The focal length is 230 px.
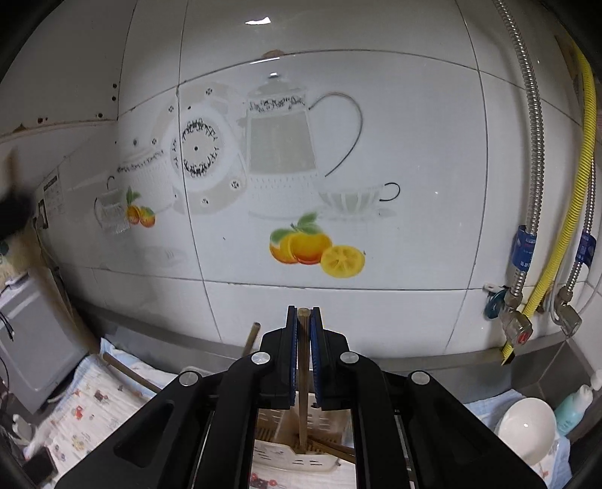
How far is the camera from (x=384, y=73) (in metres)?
0.154

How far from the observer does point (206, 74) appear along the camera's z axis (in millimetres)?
178

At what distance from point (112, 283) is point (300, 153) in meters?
0.424

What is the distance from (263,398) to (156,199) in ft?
0.917

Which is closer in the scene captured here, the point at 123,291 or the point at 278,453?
the point at 278,453

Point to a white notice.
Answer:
[51,196]

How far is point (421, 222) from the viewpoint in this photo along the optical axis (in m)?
0.205

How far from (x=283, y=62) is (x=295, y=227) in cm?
17.2

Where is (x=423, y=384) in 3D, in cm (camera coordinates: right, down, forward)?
(4.1, 4.3, 6.0)

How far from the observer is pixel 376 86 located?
162mm

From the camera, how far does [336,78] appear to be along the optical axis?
16.6cm

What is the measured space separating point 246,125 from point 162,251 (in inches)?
7.90

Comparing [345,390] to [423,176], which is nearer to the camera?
[345,390]

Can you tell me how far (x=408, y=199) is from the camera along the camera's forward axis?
0.200 meters

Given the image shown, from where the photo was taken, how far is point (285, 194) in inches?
8.70

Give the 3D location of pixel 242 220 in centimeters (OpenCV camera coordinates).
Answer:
(-6.2, -3.7, 24.1)

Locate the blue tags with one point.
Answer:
(523, 250)

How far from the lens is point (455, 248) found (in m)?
0.207

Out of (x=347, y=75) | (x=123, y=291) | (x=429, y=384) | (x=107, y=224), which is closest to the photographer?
(x=429, y=384)
